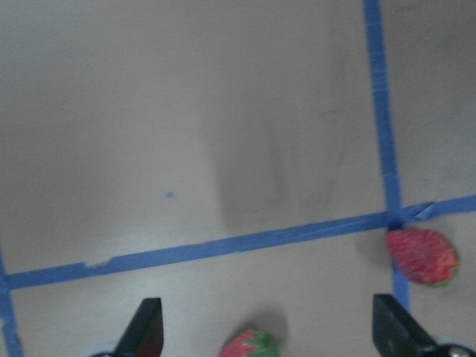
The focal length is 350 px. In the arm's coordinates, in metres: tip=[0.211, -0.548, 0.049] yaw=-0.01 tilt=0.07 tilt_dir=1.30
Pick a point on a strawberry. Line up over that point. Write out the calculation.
Strawberry: pixel (424, 254)
Going straight down, the gripper lands at: (258, 270)
Gap right in the image ≈ 0.089 m
Gap up in the image ≈ 0.014 m
Image right, in the arm's axes = (cos(yaw), sin(yaw)) = (cos(-0.01), sin(-0.01)) = (1.000, -0.010)
Image up, in the arm's axes = (-sin(yaw), cos(yaw)) = (0.010, 1.000)
Move = gap right · image right + gap up · image up = 0.089 · (1.000, -0.010) + 0.014 · (0.010, 1.000) = (0.089, 0.013) m
Goal = tip + move = (0.211, -0.548) + (0.089, 0.013) = (0.300, -0.535) m
Distance to move = √(0.089² + 0.013²) = 0.090 m
Lined up already (within 0.02 m)? 0.090 ≥ 0.02, so no
